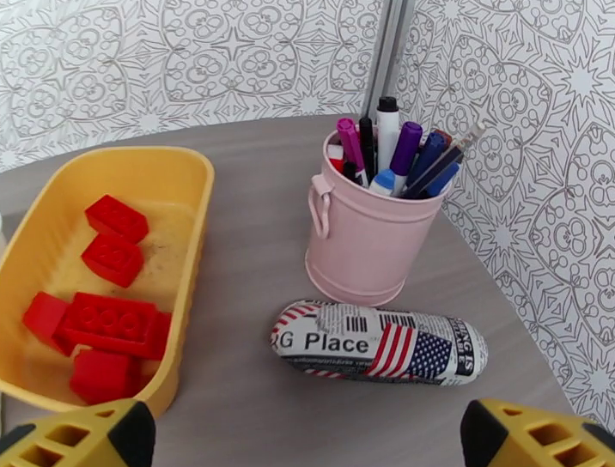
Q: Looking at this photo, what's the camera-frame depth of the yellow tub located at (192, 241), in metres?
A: roughly 0.230 m
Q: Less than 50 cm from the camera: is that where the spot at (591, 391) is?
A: yes
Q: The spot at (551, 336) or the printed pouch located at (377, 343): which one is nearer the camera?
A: the printed pouch located at (377, 343)
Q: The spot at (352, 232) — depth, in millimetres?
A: roughly 239 mm
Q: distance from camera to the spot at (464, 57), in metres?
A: roughly 0.381 m
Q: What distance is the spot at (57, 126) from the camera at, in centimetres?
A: roughly 39.4 cm
